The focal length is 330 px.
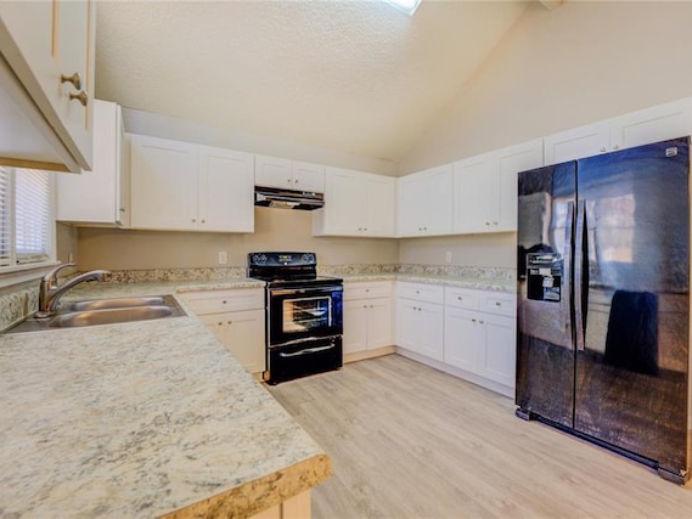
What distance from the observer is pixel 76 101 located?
0.79 meters

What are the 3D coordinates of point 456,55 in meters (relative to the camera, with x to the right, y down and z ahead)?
(1.13, -2.08, 3.37)

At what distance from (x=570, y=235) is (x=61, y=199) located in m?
3.30

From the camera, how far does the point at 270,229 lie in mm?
3737

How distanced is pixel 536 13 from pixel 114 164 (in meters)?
3.85

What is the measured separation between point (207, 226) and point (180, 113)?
3.74 ft

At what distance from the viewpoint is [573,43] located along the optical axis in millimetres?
2876

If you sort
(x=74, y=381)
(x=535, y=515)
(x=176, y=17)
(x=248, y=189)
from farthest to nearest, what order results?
1. (x=248, y=189)
2. (x=176, y=17)
3. (x=535, y=515)
4. (x=74, y=381)

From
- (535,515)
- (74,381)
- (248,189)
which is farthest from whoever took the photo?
(248,189)

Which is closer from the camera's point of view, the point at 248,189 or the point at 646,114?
the point at 646,114

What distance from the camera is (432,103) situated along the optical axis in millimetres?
3877

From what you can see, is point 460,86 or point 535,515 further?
point 460,86

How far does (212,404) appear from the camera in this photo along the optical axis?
25.4 inches

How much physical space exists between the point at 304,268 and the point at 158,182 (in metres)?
1.56

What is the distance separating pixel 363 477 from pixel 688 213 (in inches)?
87.0

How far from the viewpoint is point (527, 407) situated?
234 cm

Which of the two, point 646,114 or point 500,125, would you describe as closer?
point 646,114

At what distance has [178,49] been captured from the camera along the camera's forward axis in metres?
2.70

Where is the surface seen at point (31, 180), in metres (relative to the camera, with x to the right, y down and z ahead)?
(-1.68, -0.42, 1.84)

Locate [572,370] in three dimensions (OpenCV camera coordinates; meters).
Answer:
(1.44, 0.71, 2.08)

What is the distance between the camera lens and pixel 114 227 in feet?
9.57

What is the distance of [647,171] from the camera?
1795 millimetres

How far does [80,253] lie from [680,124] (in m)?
4.49
